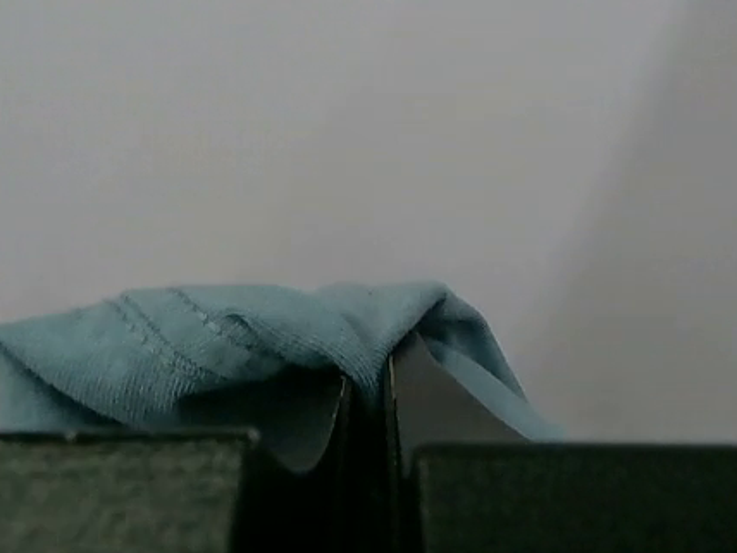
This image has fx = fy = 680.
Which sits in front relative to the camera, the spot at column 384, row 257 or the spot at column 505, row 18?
the spot at column 505, row 18
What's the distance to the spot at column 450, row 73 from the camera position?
about 46.9 centimetres
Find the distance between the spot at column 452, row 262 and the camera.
about 52.4 centimetres
